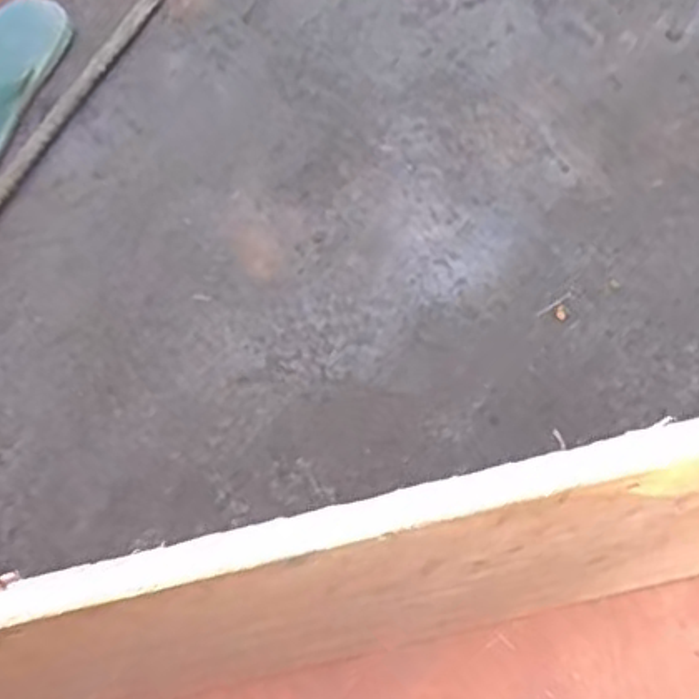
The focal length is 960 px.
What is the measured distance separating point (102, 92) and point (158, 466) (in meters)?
0.371

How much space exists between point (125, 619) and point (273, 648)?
139 millimetres

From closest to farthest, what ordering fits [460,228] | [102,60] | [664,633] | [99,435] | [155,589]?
1. [155,589]
2. [664,633]
3. [99,435]
4. [460,228]
5. [102,60]

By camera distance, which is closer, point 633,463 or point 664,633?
point 633,463

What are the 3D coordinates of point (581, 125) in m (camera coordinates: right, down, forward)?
(0.208, -0.197, 0.900)

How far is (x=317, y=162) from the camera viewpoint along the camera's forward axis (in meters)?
0.880

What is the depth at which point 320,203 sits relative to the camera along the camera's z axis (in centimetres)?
86.3

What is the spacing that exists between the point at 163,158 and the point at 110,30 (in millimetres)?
145

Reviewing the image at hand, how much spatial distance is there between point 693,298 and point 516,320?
14.7 centimetres

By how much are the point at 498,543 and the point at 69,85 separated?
66.9 cm

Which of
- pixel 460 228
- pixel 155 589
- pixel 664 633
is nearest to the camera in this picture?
pixel 155 589

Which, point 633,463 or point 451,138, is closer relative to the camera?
point 633,463

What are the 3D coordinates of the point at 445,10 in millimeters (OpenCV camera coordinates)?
(90, -316, 959)

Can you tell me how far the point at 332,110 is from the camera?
0.899 metres

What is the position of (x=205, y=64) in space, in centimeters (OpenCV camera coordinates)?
(-13.4, -26.1, 92.8)

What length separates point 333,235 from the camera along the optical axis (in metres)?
0.842

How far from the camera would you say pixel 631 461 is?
1.286 feet

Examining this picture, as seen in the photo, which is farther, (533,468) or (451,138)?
(451,138)

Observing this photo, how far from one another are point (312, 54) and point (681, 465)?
25.48 inches

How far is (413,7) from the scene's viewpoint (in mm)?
952

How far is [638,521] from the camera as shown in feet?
1.471

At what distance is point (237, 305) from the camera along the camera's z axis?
32.01 inches

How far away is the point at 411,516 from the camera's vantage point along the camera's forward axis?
38.2 centimetres
